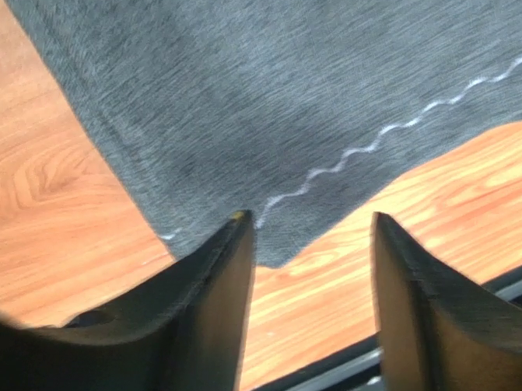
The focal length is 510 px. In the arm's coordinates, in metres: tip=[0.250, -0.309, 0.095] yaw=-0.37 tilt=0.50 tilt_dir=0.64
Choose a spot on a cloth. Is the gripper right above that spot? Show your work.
Cloth: at (292, 26)
Going straight down, the gripper lands at: (261, 125)
Gap right in the image ~ 0.015 m
Gap up in the image ~ 0.042 m
Image right, in the arm's axes = (cos(yaw), sin(yaw)) = (cos(-0.37), sin(-0.37)) = (0.932, -0.362)
Image up, in the arm's axes = (-sin(yaw), cos(yaw)) = (0.362, 0.932)
Move = gap right * image right + gap up * image up = 0.015 * (0.932, -0.362) + 0.042 * (0.362, 0.932) = (0.029, 0.034) m
Goal = tip + move = (0.250, -0.309) + (0.029, 0.034) = (0.279, -0.275) m
Length of the move = sqrt(0.029**2 + 0.034**2) = 0.045 m
Lined up (within 0.02 m)? 0.045 >= 0.02, so no
